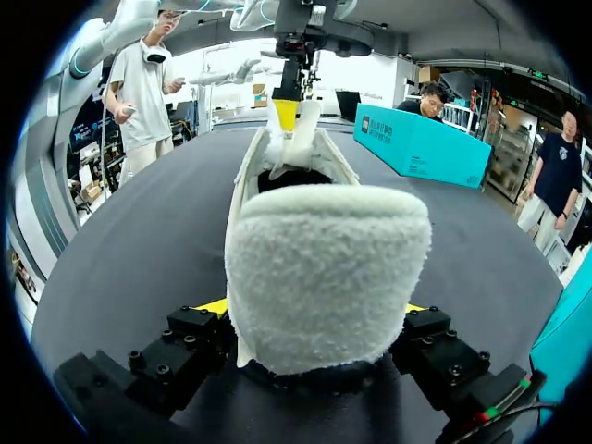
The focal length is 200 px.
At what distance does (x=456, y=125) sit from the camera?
7.432 ft

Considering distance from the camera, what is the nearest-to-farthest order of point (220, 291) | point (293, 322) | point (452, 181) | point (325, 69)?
point (293, 322), point (220, 291), point (452, 181), point (325, 69)

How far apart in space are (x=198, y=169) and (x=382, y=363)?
428mm

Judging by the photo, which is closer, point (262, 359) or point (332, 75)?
point (262, 359)

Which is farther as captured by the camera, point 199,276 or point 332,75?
point 332,75

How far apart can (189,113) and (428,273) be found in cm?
247.6

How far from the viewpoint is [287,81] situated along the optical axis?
14.4 centimetres

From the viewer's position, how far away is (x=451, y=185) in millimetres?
380

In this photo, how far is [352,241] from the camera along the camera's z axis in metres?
0.048

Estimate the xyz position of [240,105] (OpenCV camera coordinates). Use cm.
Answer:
(-146.4, -256.5, 332.2)

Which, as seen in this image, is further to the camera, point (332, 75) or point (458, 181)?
point (332, 75)

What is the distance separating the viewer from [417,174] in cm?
37.4

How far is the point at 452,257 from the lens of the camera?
18.3 centimetres

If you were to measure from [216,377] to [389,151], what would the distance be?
19.52 inches

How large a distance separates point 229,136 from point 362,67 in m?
4.225

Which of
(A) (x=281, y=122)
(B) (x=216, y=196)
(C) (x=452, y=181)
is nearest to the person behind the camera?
(A) (x=281, y=122)

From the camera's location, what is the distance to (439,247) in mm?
197

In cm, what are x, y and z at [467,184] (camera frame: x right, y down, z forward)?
(43.3, -11.9, 39.7)

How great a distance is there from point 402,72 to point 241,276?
538.2 centimetres

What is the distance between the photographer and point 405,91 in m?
3.452

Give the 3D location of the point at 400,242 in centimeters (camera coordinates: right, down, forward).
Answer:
(2.5, 0.4, 5.0)

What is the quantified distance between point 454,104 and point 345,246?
3.832m

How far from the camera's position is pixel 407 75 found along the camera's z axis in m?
3.199
